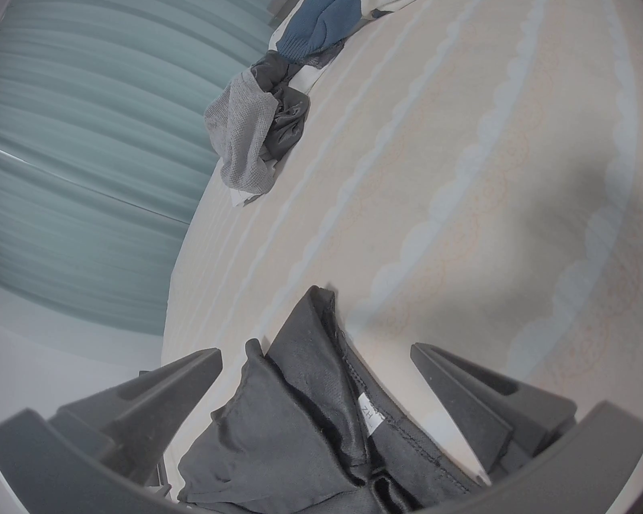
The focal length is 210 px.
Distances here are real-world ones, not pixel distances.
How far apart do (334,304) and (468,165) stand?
12.2cm

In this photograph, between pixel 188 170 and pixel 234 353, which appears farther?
pixel 188 170

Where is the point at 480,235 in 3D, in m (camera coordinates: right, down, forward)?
(0.078, -0.009, 0.087)

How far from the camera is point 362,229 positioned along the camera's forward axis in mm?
145

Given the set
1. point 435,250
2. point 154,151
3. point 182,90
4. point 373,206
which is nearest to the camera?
point 435,250

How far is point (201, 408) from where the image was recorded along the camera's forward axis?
29.7cm

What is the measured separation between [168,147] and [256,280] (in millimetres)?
1430

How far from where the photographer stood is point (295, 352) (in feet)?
0.464

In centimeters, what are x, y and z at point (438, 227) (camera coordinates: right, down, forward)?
(6.4, -1.6, 10.5)

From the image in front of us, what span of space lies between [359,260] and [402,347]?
0.061 metres

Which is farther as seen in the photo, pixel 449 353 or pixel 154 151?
pixel 154 151

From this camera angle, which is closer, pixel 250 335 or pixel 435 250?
pixel 435 250

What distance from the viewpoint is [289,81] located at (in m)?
0.302

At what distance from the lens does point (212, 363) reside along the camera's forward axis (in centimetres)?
8.0

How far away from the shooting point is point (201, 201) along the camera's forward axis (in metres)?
1.055

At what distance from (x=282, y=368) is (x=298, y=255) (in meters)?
0.098

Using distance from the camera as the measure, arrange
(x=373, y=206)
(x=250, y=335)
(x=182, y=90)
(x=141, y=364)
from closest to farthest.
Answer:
(x=373, y=206)
(x=250, y=335)
(x=182, y=90)
(x=141, y=364)

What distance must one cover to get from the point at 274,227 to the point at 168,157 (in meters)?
1.418

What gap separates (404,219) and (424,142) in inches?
2.22

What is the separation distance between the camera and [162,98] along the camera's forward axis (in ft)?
2.783

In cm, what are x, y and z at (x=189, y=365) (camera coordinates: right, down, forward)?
(-5.0, 4.2, 6.6)

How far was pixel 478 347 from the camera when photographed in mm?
76

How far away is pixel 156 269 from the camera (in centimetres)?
151.9
